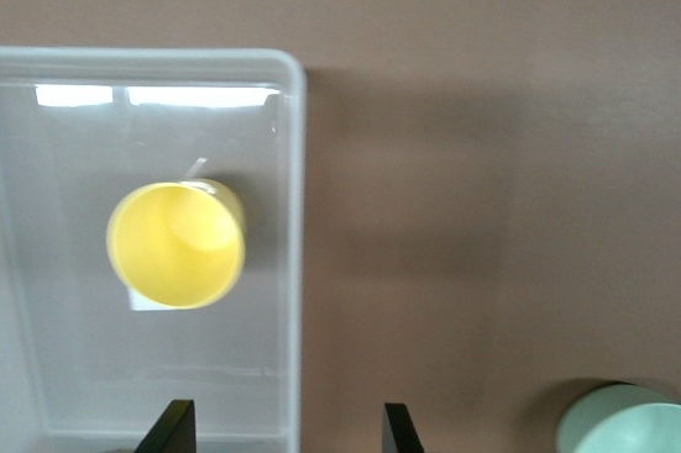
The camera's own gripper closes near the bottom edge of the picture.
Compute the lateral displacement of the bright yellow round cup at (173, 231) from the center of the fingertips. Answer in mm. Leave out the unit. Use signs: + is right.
-97
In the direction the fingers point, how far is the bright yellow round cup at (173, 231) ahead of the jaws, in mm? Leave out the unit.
193
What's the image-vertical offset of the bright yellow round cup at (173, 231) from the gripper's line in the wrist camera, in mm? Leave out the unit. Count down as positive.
-67
